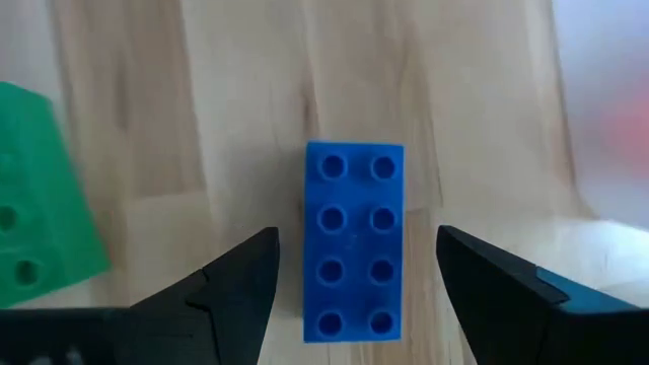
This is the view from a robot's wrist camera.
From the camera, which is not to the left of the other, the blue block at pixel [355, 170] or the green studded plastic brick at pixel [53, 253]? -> the blue block
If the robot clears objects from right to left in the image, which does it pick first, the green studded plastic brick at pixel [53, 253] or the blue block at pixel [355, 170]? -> the blue block
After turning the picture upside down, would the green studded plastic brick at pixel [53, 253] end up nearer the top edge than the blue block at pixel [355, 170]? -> yes
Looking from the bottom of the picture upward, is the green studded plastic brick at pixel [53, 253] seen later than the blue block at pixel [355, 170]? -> no
